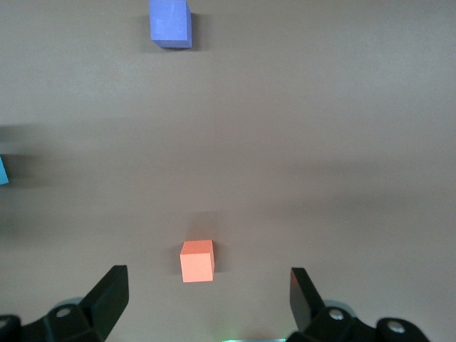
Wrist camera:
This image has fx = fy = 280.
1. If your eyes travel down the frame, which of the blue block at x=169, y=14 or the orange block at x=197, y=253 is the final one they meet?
The orange block.
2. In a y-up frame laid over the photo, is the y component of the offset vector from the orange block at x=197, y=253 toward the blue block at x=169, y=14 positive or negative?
Positive.
